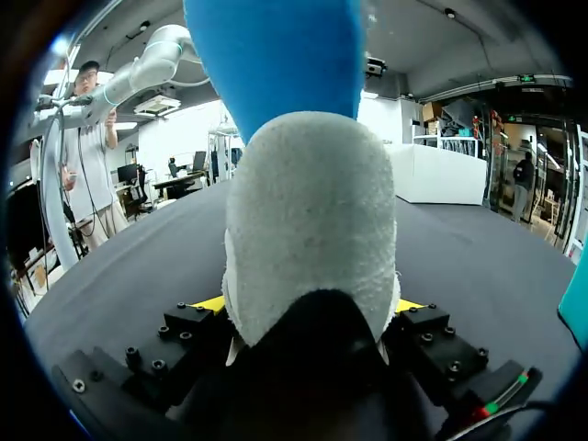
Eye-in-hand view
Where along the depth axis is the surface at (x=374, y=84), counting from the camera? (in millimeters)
3665 millimeters.

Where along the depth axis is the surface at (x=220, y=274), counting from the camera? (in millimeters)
173 millimeters.

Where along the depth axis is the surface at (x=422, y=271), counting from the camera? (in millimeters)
169 millimeters.

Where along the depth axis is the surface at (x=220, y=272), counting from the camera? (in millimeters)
176 millimeters.

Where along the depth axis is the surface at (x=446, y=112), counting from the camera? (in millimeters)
2340 millimeters.

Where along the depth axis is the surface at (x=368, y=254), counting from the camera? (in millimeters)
66 millimeters.

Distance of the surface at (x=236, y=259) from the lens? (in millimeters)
70 millimeters.

